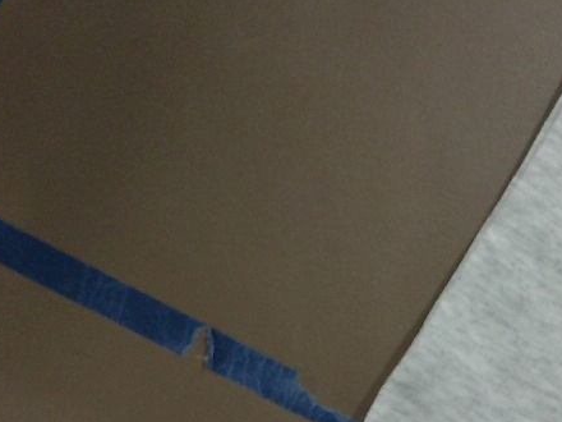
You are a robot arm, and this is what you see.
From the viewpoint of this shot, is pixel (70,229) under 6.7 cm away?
No
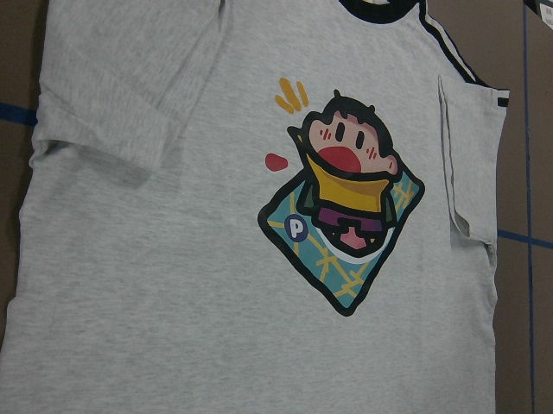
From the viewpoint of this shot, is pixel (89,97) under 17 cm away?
No
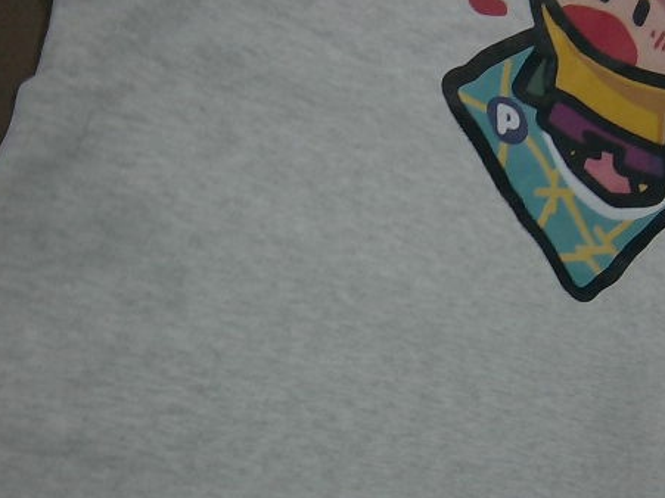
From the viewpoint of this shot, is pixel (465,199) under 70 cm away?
Yes
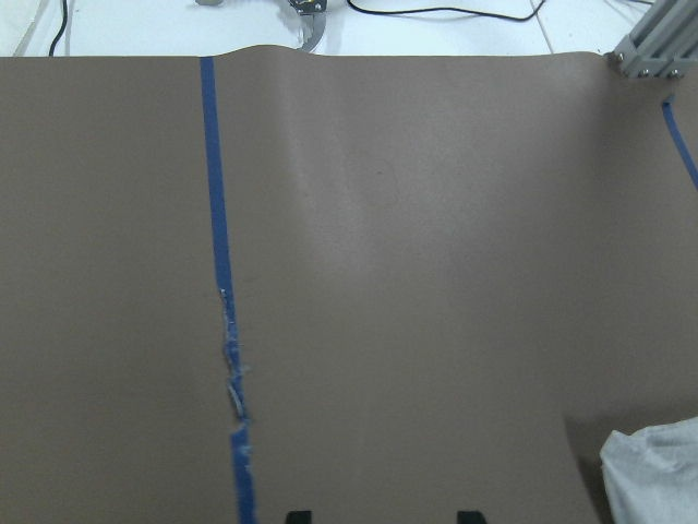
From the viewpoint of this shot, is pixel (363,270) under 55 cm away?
Yes
